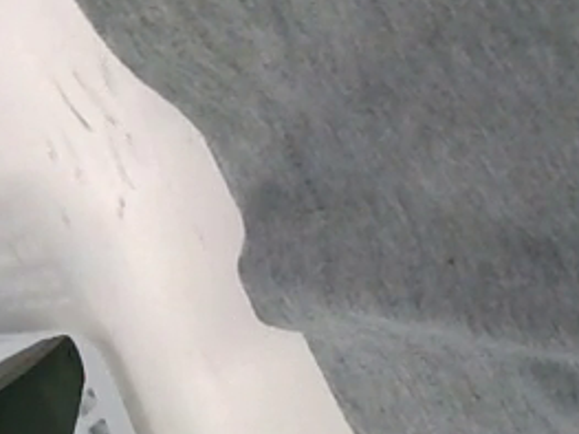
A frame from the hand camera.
(1) How far does the camera sit from point (x=104, y=82)? Give it in mm. Number only.
Solution: 239
(2) For this image, determine the depth of point (x=183, y=424). Give it in mm. Number only.
Solution: 273
(3) depth of point (x=329, y=84)
Give it in mm. Number only.
Solution: 191
(4) From where this photo was taken, how far away is point (x=258, y=214)? Give it in mm. Number only.
Solution: 213
(5) How far apart, point to point, are point (x=104, y=82) and point (x=183, y=424)? Give it in mm. Number only.
Solution: 109
(6) How far into the scene is point (x=274, y=298), counting from the camera? Give it in mm. Number only.
Solution: 212
(7) Judging by depth only, is point (x=280, y=128) nearer to the viewer than point (x=122, y=344)?
Solution: yes
